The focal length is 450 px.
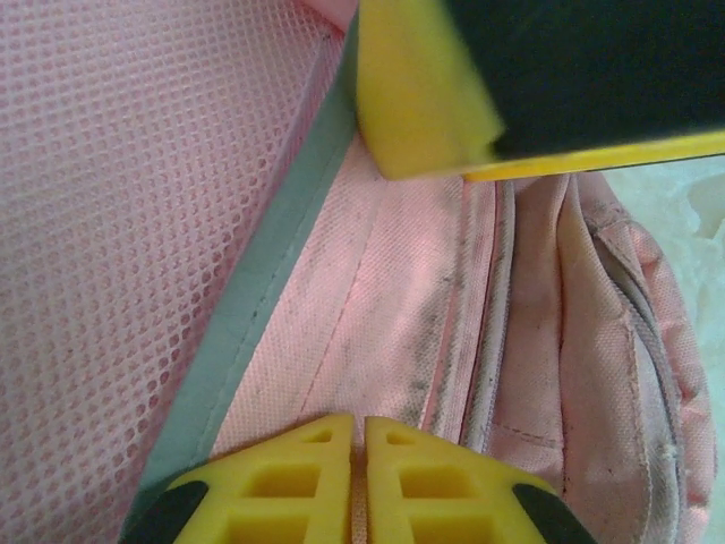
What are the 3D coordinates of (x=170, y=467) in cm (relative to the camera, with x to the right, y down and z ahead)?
(-2.9, 3.0, 6.9)

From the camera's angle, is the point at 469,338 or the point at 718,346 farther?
the point at 718,346

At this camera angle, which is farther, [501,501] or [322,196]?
[322,196]

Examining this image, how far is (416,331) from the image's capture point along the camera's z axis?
11.0 centimetres

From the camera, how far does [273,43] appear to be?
86 millimetres

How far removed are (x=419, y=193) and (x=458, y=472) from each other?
65 mm

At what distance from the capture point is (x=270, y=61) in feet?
0.28

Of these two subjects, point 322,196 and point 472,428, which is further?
point 472,428

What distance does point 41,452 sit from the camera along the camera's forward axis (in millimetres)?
61

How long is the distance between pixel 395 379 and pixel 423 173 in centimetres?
5.4

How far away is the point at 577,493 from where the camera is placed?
108 millimetres

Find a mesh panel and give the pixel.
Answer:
[125,204]

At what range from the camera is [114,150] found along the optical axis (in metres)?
0.07

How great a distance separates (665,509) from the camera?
10.0 cm

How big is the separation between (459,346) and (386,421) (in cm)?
3.6

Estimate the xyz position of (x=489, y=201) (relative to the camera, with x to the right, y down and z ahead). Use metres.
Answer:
(0.038, -0.021, 0.127)

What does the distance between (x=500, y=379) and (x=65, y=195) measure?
0.354 feet

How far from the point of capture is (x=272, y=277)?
82 mm
